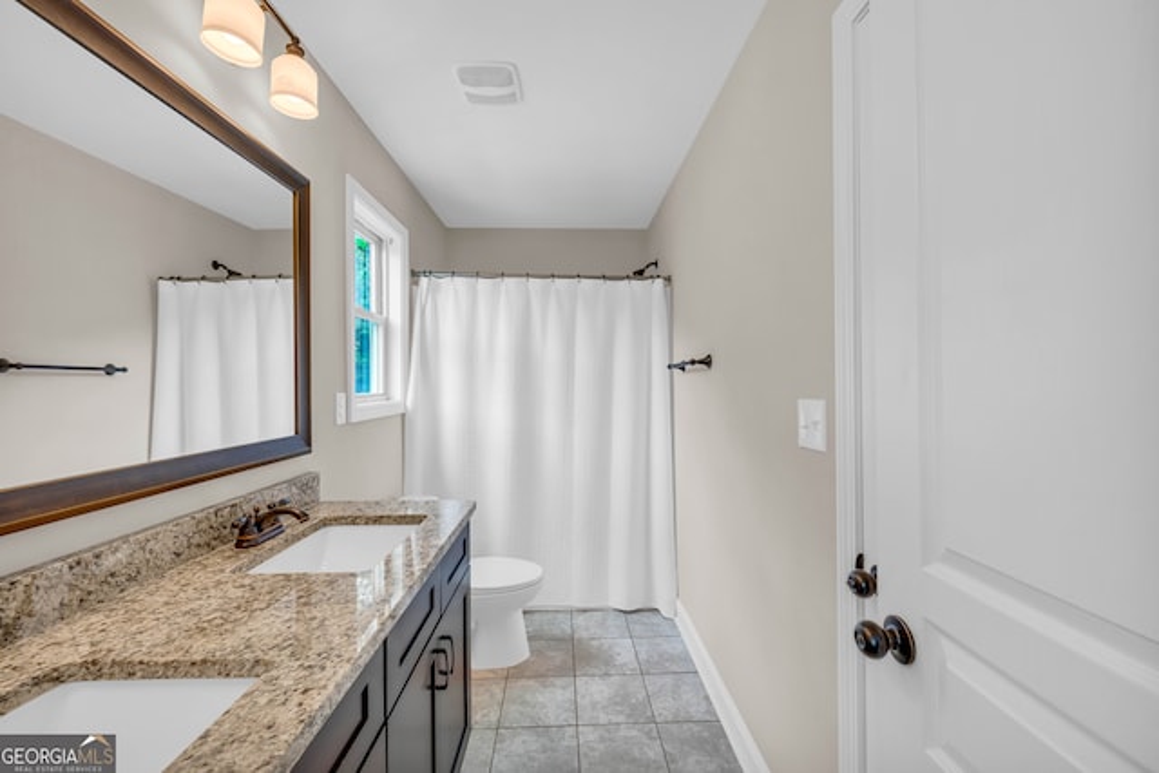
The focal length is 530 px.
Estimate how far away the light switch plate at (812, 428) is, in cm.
125.6
